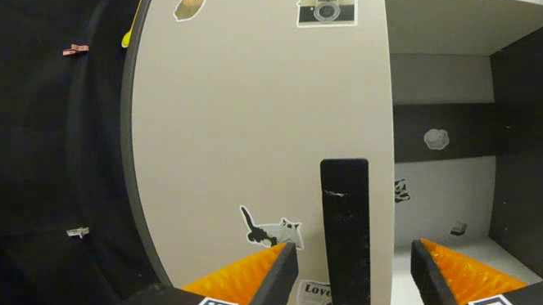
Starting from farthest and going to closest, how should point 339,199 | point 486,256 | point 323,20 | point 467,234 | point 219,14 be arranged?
point 467,234 → point 486,256 → point 219,14 → point 323,20 → point 339,199

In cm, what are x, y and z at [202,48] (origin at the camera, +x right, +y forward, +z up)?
(-6.9, 22.1, 10.4)

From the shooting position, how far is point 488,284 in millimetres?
69

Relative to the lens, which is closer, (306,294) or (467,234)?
(306,294)

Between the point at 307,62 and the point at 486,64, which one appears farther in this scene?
the point at 486,64

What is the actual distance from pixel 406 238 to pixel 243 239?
1.350 ft

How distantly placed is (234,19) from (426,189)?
1.576 feet

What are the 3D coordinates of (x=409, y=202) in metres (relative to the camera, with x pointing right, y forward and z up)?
(0.271, 0.472, -0.124)

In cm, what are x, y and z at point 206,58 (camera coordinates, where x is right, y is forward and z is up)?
(-6.3, 22.0, 9.2)

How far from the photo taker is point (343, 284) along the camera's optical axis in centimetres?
17.1

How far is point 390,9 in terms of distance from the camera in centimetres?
24.1

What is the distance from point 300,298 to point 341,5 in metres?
0.311

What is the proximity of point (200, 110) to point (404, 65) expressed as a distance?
41.2 cm

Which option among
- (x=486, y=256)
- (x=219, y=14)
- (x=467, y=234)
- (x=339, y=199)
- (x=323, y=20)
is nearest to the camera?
(x=339, y=199)

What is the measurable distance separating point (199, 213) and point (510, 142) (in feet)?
1.646

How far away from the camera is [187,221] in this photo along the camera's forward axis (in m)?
0.250

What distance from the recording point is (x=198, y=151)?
0.232 metres

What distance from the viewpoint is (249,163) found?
0.217 metres

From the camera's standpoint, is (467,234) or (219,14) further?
(467,234)

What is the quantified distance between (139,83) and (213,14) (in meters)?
0.112

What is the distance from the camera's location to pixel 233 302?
0.093m

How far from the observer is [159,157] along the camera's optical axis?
249 millimetres

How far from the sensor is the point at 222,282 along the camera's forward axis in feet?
0.361
